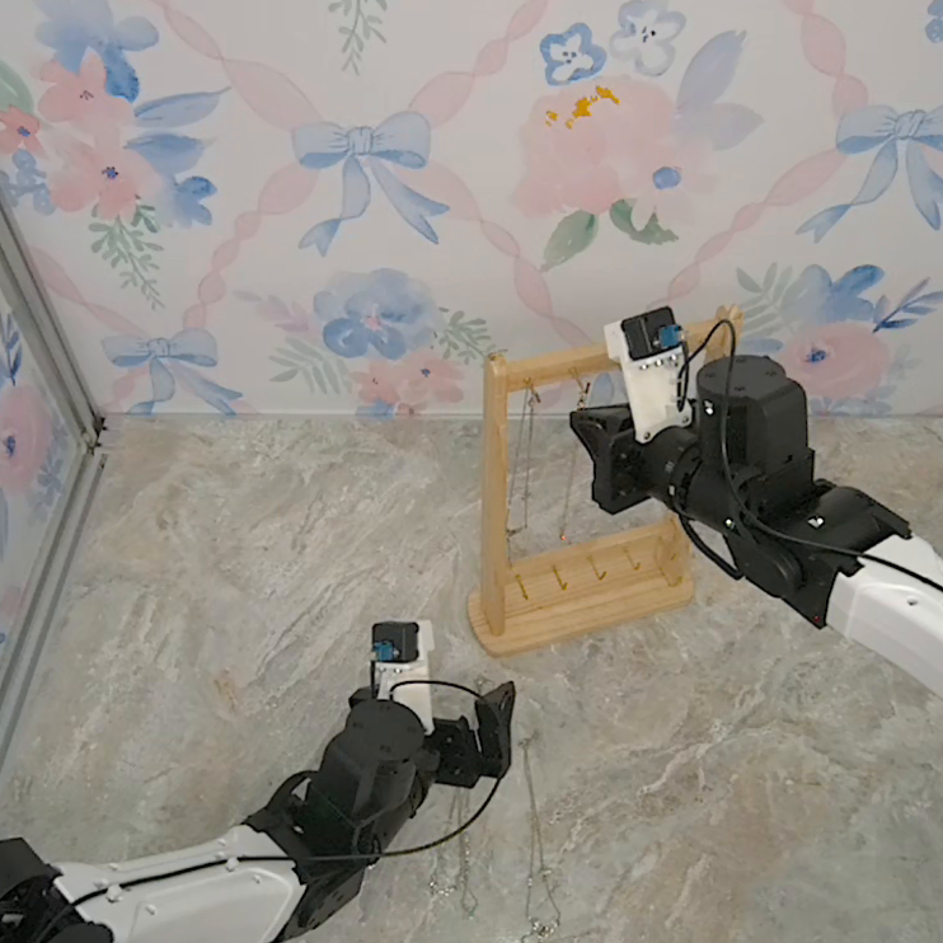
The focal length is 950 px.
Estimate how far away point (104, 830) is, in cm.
89.8
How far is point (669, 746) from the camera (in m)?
0.954
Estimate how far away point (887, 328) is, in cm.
116.3
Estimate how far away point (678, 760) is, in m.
0.943
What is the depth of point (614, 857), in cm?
88.4
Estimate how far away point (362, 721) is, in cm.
67.3
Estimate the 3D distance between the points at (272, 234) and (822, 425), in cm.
72.8
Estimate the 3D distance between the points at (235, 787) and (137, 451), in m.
0.493
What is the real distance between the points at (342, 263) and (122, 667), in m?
0.507
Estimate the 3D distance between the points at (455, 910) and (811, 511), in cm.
49.4
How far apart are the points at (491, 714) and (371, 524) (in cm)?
41.7
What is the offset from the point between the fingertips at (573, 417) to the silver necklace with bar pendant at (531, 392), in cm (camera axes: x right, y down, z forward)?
-3.6, -1.9, -2.0
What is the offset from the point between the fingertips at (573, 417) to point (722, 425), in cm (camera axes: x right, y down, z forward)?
7.8, 2.5, -18.9
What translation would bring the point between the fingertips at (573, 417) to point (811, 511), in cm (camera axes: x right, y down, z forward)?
13.4, 8.1, -19.3
